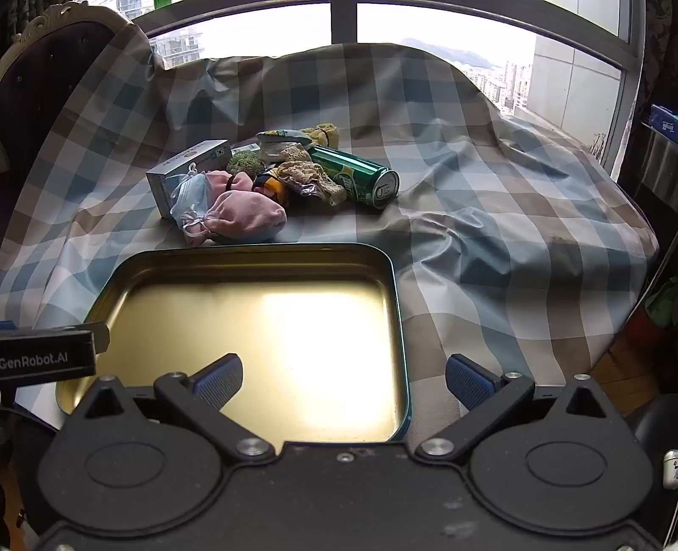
From the camera, how far is pixel (110, 178)? Use mm. A rough figure will do. 534
Along the viewing direction, how far away is pixel (368, 388)? Use mm. A rough figure will do. 227
For this image, is the camera closer to pixel (501, 354) or not, when compared with pixel (238, 153)? Yep
What is the distance between the camera and pixel (105, 277)? Use mm. A rough figure will do. 323
camera to pixel (543, 186) distance pls
Use mm. A rough figure will do. 463
What's the distance between pixel (238, 153) and pixel (368, 388)? Use mm. A rough figure will do. 368
What's the camera depth reading for pixel (137, 108)? Use mm. A rough figure will do. 546
